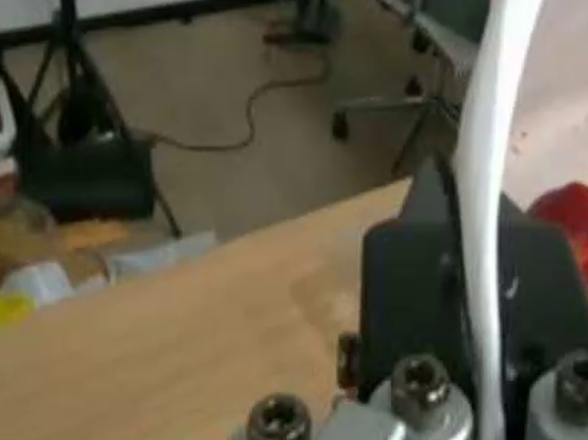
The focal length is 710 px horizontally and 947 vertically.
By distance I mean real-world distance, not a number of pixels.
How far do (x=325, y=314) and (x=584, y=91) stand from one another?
17.65 inches

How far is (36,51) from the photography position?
9.142ft

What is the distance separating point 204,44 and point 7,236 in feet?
4.42

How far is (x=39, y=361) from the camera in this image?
602 mm

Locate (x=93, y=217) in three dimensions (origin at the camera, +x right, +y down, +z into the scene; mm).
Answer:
(-547, -6, 2043)

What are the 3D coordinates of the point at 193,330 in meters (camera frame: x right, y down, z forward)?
(-0.085, 0.072, 0.630)

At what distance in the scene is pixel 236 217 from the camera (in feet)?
7.17

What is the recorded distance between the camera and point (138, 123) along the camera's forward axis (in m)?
2.52

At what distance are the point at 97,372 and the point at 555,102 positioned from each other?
18.54 inches

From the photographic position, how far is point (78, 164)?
6.671 ft

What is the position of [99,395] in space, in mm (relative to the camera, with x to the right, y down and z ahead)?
(-150, 104, 579)

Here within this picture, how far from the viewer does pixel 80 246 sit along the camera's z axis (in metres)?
1.97

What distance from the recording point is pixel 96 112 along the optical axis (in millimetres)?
2273

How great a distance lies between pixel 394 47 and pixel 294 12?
0.49 m

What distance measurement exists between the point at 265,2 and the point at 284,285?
2627mm

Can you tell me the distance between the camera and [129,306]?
25.48 inches

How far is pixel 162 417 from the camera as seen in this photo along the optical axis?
0.56m
